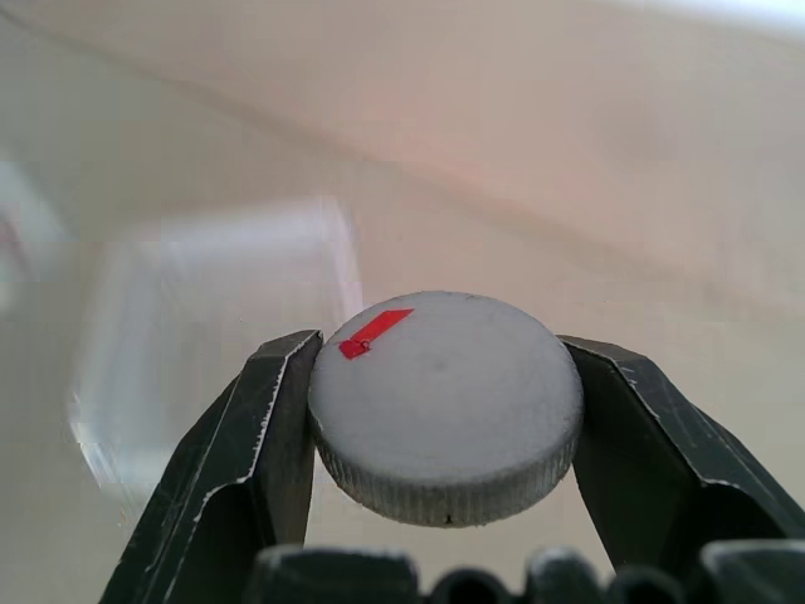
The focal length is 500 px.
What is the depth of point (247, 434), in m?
0.065
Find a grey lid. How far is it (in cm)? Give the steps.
Pixel: (445, 414)
Opposite edges: (310, 408), (581, 408)
Size in pixels = 581 − 310 = 271 px
True size ≈ 4.4 cm
Depth = focal length × true size ÷ size in pixels = 500 × 4.4 ÷ 271 = 8.1 cm
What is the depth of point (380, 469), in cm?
7.2
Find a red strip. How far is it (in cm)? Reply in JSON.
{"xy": [386, 320], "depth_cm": 10.1}
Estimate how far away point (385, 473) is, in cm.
7.2
